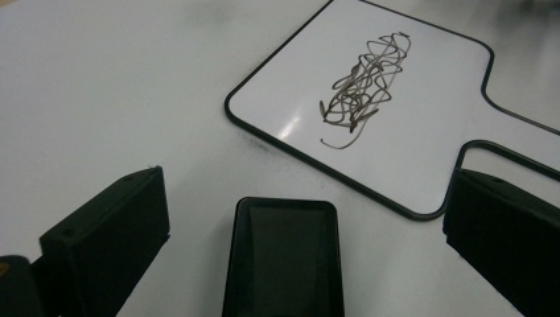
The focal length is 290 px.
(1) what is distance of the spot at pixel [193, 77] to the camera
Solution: 0.229 m
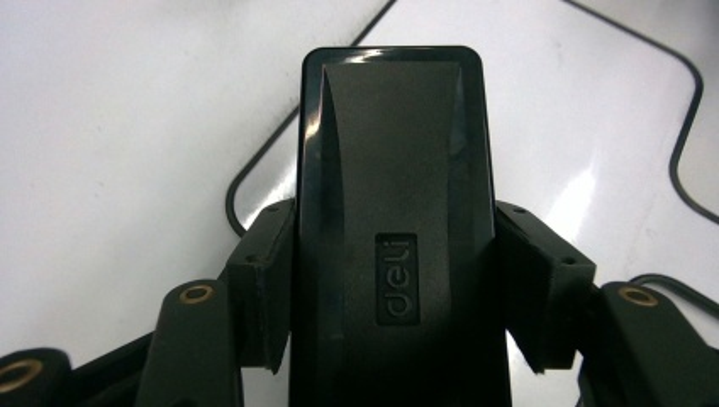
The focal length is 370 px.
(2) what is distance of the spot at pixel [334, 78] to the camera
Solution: 0.089 m
